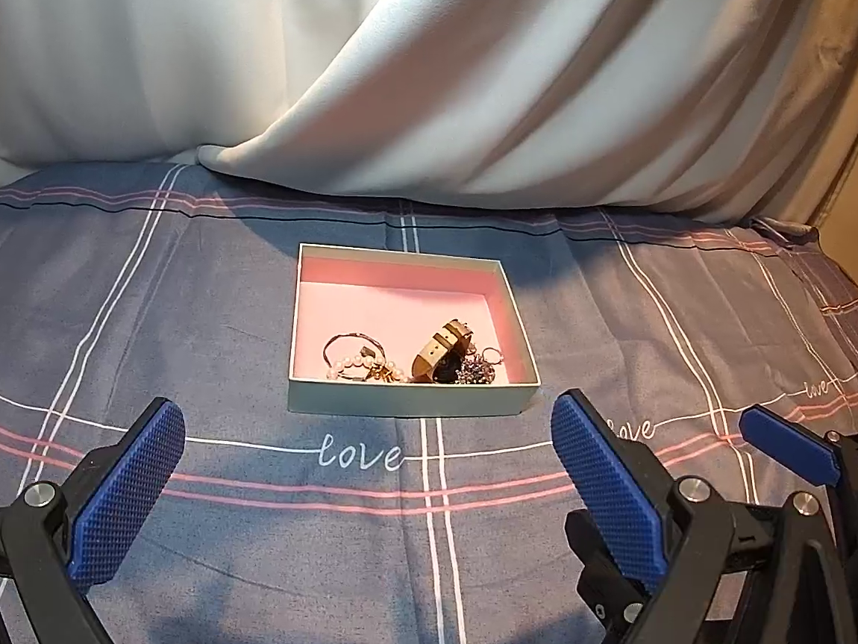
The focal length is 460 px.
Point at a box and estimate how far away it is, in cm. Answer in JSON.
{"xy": [392, 297], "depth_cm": 45.6}
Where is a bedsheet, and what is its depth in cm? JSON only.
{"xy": [317, 573], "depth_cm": 24.5}
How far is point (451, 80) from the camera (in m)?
0.35
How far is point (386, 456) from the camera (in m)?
0.33
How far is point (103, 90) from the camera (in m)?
0.44
